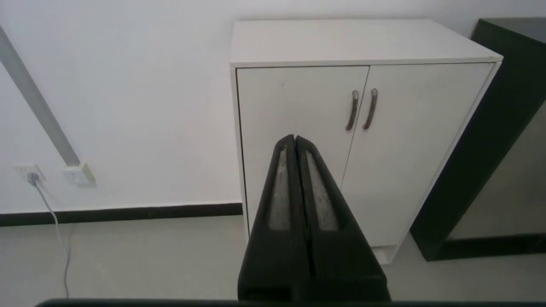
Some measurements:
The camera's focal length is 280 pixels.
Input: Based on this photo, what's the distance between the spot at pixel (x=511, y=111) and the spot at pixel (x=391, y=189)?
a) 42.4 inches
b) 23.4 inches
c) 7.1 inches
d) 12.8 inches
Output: d
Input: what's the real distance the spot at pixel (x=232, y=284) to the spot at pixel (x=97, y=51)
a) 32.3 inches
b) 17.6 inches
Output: a
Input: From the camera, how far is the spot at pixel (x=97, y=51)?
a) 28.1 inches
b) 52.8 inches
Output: a
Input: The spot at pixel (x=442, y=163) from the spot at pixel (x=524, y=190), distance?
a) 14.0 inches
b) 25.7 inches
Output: a
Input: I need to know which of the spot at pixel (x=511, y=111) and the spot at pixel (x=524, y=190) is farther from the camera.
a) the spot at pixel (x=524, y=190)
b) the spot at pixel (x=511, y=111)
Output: a
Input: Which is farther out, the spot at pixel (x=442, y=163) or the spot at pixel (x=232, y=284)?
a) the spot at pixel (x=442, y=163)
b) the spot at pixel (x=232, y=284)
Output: b
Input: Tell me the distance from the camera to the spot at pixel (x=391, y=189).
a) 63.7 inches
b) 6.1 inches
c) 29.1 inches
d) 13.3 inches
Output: c
